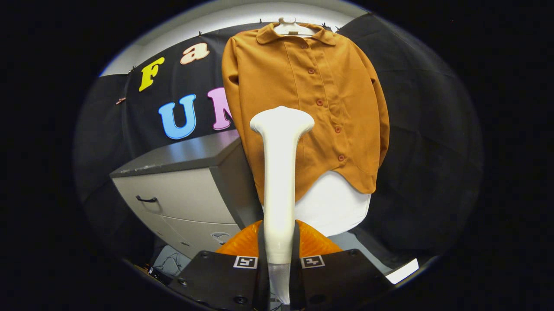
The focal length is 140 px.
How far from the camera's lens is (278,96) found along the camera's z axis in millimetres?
299

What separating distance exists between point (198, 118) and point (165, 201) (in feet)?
2.373

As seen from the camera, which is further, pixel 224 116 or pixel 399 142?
pixel 224 116

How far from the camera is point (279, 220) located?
0.116 m

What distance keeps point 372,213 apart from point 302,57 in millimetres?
1065

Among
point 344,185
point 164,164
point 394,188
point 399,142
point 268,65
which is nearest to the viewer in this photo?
point 164,164

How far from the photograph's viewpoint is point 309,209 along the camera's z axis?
0.383 meters

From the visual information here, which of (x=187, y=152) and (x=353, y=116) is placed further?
(x=353, y=116)

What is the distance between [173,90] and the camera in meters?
0.644

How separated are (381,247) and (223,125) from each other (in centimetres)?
135.1

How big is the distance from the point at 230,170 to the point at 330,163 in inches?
9.38

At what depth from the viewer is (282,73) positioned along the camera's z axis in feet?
0.917

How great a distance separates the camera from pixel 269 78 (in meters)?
0.283

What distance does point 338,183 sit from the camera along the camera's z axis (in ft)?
1.192

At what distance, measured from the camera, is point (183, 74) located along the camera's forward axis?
2.027 ft

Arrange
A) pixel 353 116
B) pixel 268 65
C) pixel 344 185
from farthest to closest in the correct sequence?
pixel 344 185
pixel 353 116
pixel 268 65

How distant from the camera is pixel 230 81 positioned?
0.281 metres

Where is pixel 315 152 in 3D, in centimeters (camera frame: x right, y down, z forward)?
(8.7, -2.5, 33.8)

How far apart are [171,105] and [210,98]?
0.313m

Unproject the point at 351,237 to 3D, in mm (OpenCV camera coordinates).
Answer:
(456, 564, 697)

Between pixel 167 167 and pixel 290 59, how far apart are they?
388mm

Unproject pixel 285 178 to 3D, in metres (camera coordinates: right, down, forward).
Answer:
(0.005, 0.019, 0.133)

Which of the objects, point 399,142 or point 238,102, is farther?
point 399,142
